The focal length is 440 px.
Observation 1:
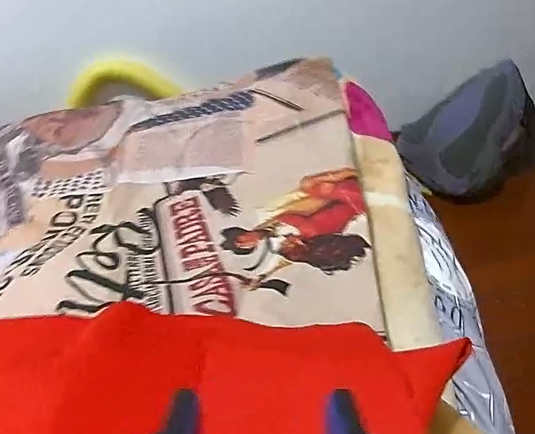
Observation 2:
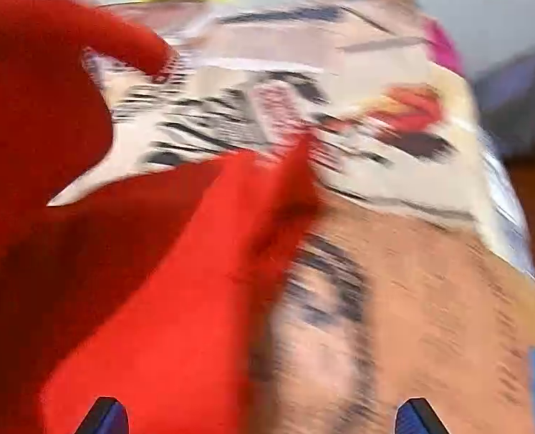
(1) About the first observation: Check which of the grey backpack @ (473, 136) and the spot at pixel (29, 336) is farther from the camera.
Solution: the grey backpack @ (473, 136)
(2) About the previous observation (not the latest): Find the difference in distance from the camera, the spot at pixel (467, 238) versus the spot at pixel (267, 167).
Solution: 0.556m
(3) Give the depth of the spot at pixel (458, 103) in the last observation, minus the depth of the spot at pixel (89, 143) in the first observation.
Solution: -0.088m
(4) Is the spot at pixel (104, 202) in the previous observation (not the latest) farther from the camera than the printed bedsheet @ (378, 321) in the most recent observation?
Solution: yes
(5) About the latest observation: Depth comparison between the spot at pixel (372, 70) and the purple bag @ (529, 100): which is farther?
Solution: the purple bag @ (529, 100)
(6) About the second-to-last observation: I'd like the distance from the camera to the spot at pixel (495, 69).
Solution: 1.118m
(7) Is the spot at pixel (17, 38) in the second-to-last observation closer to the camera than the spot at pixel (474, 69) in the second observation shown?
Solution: yes
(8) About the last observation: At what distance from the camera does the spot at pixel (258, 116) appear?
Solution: 0.497m
